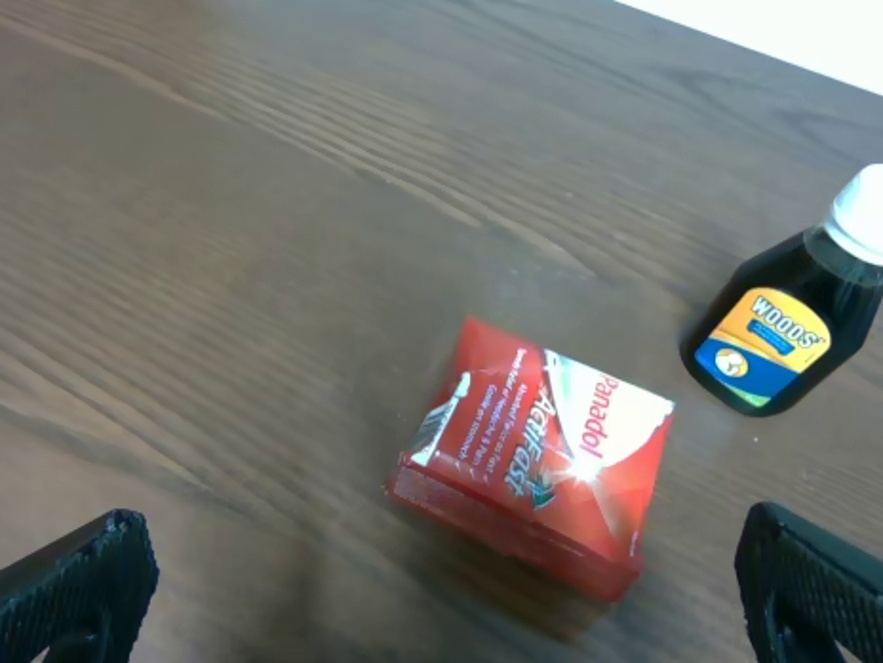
Input: Estimate the camera's range to the dark bottle at column 807, row 290. Measure in mm.
Output: 224
Input: Fingertips to the red Panadol box at column 531, row 452, what's the distance, in mm?
Output: 116
Input: How far to the side of the end effector does the dark bottle at column 807, row 290 lie, in mm? Use signs: + is right.
Output: 138
